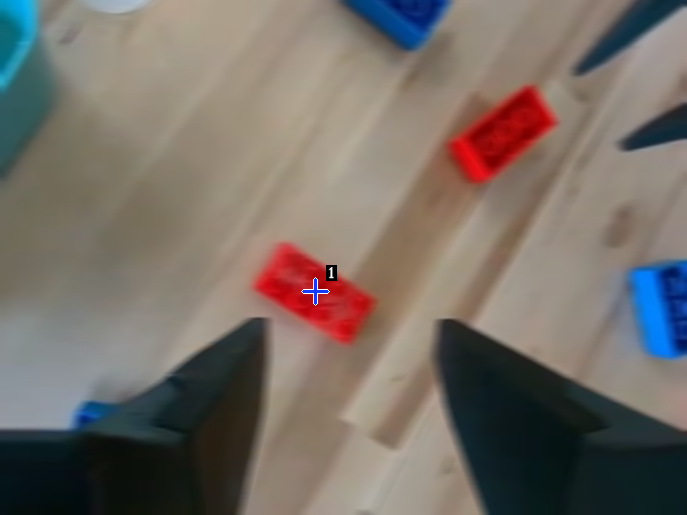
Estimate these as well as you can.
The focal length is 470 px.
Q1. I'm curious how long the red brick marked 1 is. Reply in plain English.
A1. Based on the photo, the length of the red brick marked 1 is estimated at 6.7 cm.

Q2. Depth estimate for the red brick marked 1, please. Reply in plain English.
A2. The estimated depth of the red brick marked 1 from the camera is 26.6 cm.

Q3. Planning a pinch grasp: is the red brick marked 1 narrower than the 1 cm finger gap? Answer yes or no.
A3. No.

